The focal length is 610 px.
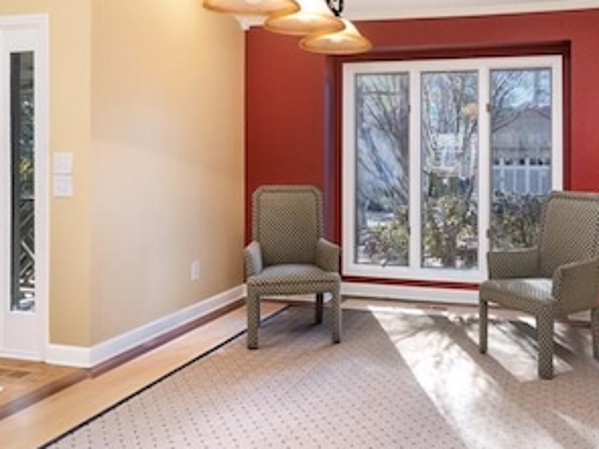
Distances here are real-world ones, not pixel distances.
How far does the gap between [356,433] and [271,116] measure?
11.0 feet

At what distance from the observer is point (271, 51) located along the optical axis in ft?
17.9

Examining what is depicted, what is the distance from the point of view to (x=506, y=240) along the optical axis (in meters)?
5.05

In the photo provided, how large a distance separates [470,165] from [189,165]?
2330mm

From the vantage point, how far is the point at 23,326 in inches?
162

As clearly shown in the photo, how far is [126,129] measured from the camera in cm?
411

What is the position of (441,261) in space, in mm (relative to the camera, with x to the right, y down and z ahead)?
(1283, 321, 5345)

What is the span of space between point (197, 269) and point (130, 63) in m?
1.69

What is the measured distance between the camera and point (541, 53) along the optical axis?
4792 mm

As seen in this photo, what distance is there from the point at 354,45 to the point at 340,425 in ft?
6.82

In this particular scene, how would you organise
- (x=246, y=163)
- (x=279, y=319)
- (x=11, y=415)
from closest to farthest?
1. (x=11, y=415)
2. (x=279, y=319)
3. (x=246, y=163)

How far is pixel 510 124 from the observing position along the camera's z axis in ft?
16.3

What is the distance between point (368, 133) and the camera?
552 cm

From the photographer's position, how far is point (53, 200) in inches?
156

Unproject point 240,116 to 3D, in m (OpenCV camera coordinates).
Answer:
(-0.50, -0.98, 5.55)

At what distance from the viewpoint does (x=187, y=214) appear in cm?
485

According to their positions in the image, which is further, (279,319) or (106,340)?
(279,319)

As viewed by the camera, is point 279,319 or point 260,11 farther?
point 279,319

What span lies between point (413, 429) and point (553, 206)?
6.56ft

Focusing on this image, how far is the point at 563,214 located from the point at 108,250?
2.95 m

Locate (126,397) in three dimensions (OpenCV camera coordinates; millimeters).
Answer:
(-874, 889, 3413)

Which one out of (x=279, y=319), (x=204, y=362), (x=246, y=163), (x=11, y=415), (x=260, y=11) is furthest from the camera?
(x=246, y=163)

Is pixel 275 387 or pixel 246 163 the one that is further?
pixel 246 163
